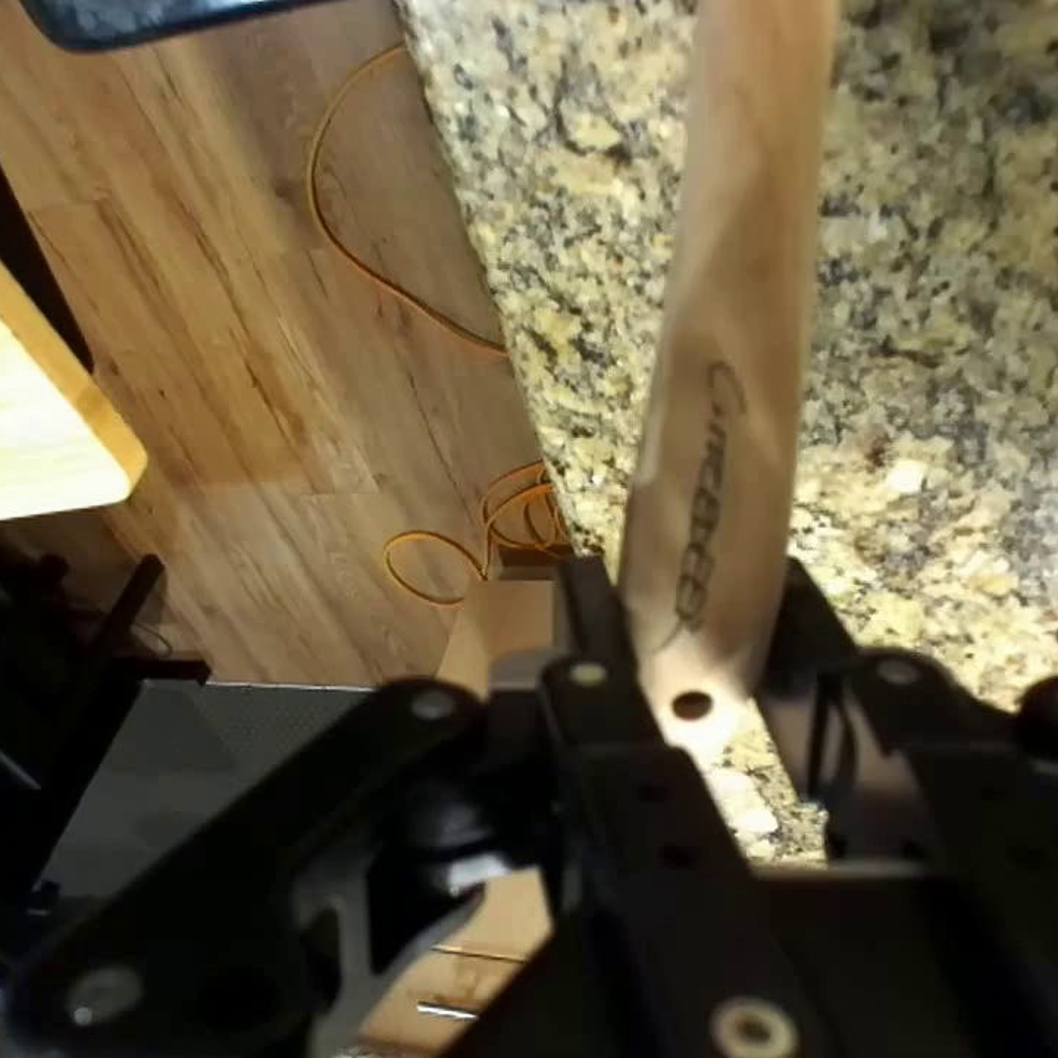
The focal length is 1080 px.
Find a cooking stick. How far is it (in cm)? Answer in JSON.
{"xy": [722, 368], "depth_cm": 13.7}
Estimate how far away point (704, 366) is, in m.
0.138
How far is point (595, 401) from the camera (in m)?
0.394
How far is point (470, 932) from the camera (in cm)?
133.7
